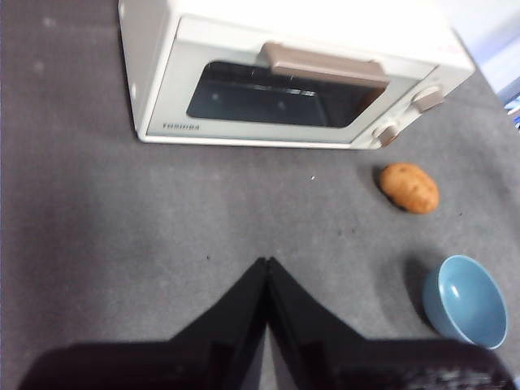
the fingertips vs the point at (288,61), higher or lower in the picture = lower
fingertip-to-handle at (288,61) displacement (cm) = right by 2, up by 7 and forward by 23
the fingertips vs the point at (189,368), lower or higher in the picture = higher
